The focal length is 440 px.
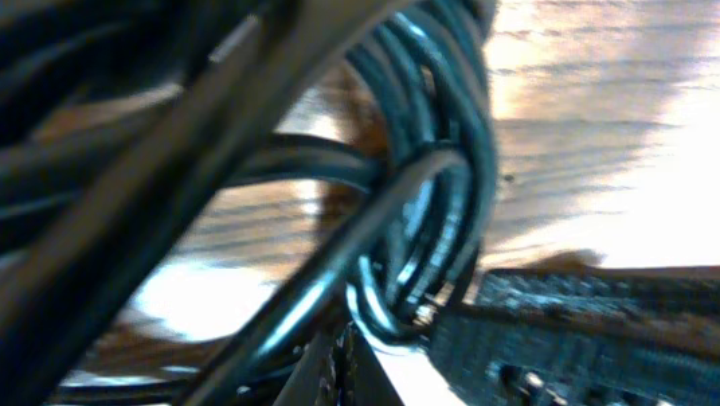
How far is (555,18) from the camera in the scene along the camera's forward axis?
0.315 feet

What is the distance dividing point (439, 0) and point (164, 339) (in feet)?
0.295

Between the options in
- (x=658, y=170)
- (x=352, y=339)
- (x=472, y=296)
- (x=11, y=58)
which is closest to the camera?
(x=11, y=58)

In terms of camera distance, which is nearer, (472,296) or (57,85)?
(57,85)

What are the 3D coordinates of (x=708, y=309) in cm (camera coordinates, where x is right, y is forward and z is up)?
(7.5, 9.5, -2.3)

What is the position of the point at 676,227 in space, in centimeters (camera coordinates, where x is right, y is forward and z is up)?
(13.1, 18.3, -1.0)

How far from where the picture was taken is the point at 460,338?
98 millimetres

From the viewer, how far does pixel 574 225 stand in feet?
0.477

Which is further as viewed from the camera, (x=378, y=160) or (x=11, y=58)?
(x=378, y=160)

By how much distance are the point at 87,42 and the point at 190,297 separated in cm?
5.3

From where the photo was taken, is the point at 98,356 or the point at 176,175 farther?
the point at 98,356

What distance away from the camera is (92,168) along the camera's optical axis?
0.214 ft

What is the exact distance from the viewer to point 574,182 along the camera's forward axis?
0.132 metres

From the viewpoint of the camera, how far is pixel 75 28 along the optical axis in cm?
6.1

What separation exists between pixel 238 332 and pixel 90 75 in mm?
63

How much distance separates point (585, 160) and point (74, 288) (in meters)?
0.129

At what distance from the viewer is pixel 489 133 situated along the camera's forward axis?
99 mm

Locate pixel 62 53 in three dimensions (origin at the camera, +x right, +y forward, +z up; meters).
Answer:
(-0.044, 0.062, 0.022)

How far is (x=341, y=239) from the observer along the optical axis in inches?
3.82

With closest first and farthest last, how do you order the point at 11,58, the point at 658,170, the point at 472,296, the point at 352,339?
the point at 11,58 → the point at 352,339 → the point at 472,296 → the point at 658,170

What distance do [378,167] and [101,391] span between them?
78mm

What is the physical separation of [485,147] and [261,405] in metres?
0.082

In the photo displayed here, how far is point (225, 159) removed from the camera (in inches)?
2.58
